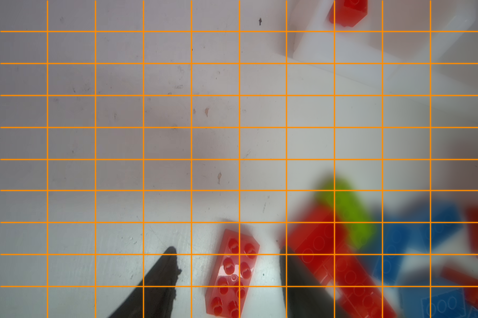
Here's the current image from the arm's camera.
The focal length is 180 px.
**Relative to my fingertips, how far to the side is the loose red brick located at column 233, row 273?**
Right: 0.5 centimetres

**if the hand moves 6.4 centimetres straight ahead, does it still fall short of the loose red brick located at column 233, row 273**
No

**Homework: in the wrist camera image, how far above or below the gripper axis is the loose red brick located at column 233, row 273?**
Down: 6.9 centimetres

